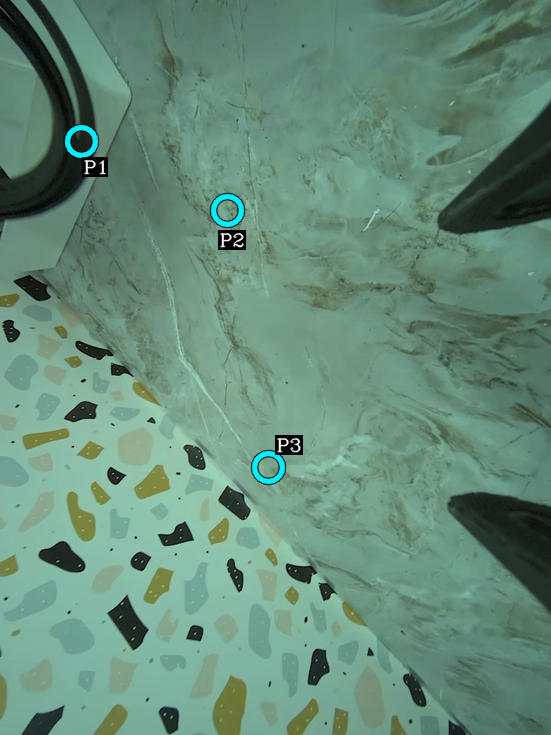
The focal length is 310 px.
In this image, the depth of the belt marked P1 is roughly 320 mm.
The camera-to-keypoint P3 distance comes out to 433 mm.
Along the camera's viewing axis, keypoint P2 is 303 mm out.
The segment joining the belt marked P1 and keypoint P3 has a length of 420 mm.
